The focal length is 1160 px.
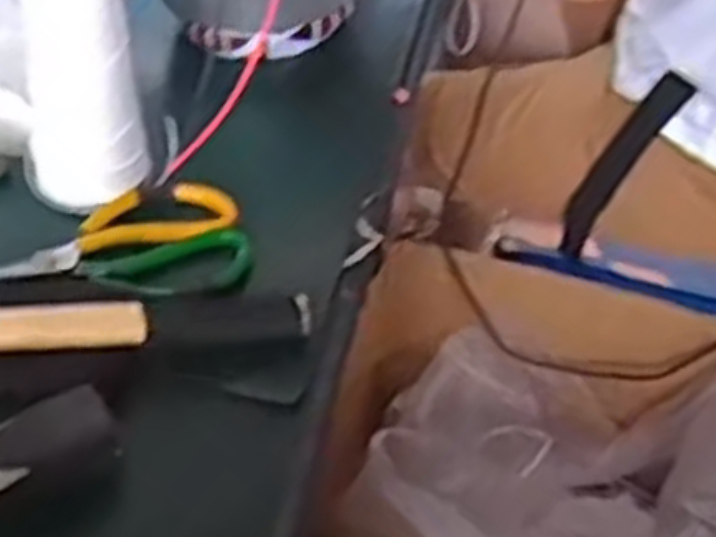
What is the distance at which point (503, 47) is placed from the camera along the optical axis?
1.37m

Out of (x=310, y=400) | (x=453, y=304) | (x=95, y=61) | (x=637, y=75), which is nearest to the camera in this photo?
(x=310, y=400)

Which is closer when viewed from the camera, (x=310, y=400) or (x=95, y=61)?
(x=310, y=400)

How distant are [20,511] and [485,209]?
29.68 inches

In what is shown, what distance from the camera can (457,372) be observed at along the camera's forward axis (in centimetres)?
123.6

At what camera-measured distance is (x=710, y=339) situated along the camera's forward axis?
3.787 ft

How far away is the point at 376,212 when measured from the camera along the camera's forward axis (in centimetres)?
74.2

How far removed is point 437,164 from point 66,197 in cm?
57.5

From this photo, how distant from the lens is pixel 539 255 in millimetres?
1202

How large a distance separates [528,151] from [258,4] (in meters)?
0.41

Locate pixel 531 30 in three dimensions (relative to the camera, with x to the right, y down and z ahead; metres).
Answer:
(0.188, -0.268, 1.334)

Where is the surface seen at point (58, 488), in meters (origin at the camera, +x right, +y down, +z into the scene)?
(-0.143, 0.105, 0.546)

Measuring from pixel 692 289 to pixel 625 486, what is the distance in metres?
0.21

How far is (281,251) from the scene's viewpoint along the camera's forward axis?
0.88 metres

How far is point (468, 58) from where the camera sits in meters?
1.28

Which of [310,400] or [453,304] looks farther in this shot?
[453,304]

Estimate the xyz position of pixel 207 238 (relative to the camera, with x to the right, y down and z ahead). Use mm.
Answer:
(-90, -18, 688)

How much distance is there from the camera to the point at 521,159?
1169 millimetres

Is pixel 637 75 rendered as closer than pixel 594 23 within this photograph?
Yes

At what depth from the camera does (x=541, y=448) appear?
120.3 centimetres

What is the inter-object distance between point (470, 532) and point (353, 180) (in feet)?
0.92

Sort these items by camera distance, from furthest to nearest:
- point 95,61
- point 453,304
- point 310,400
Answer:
point 453,304 → point 95,61 → point 310,400

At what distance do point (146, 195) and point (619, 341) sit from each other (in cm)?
60.9
